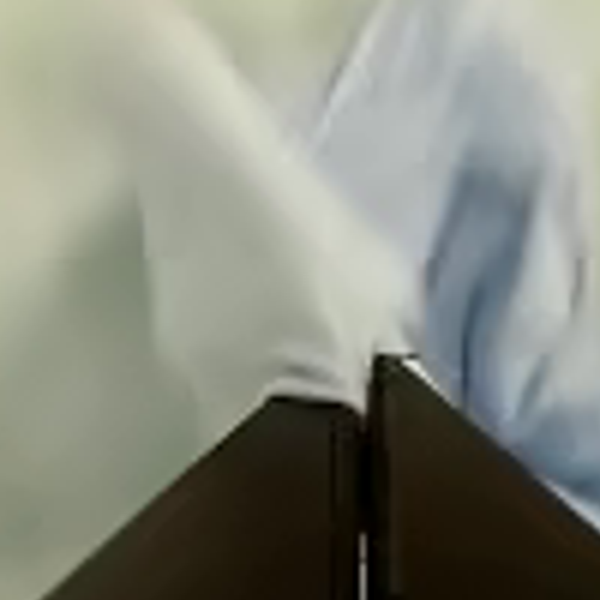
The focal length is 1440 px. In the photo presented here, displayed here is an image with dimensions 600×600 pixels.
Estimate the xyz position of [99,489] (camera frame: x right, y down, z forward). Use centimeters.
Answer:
(-6.8, 6.4, 50.3)

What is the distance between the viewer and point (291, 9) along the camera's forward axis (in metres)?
0.59

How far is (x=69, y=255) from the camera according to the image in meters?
0.51

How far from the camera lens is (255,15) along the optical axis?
1.887 ft

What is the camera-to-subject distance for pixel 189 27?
553mm

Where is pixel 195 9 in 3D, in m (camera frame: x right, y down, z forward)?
(-0.041, -0.113, 0.557)

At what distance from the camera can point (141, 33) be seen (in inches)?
21.22

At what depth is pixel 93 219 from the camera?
0.52 metres

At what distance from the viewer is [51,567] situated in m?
0.49

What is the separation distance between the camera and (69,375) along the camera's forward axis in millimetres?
505

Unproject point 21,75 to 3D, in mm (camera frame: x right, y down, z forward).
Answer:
(-99, -80, 511)

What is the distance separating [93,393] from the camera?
508 mm
